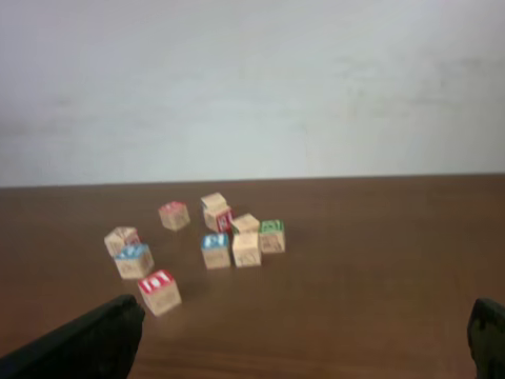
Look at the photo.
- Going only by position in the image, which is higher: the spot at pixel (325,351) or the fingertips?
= the fingertips
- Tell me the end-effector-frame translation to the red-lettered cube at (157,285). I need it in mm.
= left: 154 / down: 169 / forward: 208
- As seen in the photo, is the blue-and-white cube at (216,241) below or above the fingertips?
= above
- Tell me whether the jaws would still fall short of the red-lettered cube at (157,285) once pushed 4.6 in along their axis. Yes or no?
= yes
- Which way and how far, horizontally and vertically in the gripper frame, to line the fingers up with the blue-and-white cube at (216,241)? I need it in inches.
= left: 4.3 / down: 6.4
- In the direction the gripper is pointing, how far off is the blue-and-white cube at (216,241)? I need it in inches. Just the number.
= 11.2
